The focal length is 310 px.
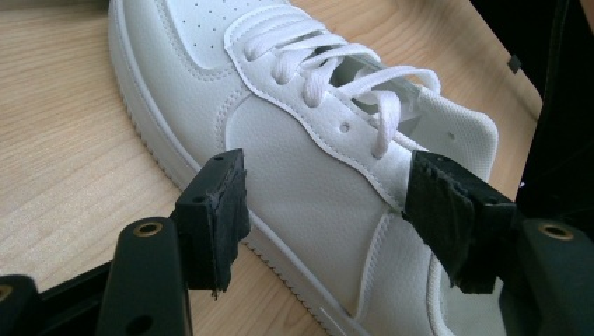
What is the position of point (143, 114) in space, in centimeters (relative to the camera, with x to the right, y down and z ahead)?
(-7.5, -2.7, 14.9)

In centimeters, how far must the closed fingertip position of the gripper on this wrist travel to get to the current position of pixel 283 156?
1.9

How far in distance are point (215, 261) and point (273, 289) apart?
0.101 metres

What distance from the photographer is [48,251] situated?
12.4cm

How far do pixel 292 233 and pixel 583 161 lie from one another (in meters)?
0.537

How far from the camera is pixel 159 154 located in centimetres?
15.4

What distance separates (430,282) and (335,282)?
0.155ft

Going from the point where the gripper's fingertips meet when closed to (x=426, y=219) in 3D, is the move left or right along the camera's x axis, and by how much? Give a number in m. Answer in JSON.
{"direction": "right", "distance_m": 0.028}

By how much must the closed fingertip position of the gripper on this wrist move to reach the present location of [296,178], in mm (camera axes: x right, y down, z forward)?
(-10, 2, 9)

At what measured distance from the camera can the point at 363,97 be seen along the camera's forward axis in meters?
0.115

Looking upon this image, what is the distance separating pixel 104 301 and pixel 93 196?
0.109 metres

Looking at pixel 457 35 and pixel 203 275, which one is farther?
pixel 457 35

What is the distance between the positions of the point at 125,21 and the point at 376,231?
0.153m

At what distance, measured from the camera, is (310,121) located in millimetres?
113

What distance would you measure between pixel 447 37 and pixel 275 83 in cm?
36.1

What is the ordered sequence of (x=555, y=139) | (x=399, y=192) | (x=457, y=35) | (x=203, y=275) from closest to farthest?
(x=203, y=275) < (x=399, y=192) < (x=457, y=35) < (x=555, y=139)

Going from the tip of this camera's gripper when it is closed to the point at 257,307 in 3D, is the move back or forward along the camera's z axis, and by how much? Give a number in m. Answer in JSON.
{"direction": "forward", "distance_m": 0.046}

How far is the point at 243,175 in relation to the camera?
0.106 metres

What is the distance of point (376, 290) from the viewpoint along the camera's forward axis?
0.388ft

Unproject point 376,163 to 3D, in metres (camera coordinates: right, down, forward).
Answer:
(0.027, -0.002, 0.106)

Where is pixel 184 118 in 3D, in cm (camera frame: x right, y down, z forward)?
(-5.1, -2.3, 13.8)

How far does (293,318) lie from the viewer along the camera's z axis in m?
0.165

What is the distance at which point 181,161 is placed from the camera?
14.4cm

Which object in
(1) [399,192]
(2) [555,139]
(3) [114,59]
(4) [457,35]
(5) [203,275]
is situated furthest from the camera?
(2) [555,139]

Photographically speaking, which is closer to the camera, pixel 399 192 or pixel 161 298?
pixel 161 298

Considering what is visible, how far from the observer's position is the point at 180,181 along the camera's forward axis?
0.155 metres

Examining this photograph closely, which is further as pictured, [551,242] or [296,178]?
[296,178]
